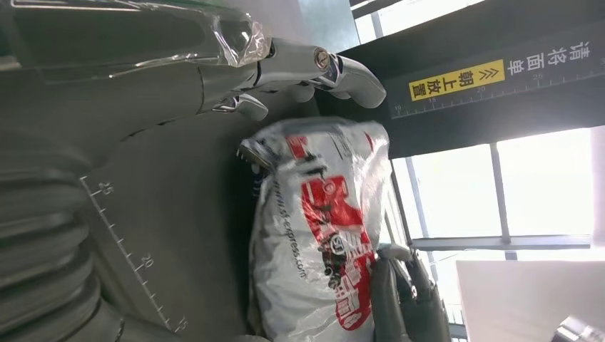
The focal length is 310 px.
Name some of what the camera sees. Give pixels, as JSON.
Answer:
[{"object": "package", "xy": [320, 235]}]

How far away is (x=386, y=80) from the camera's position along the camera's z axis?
35.2 centimetres

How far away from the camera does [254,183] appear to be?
0.277 meters
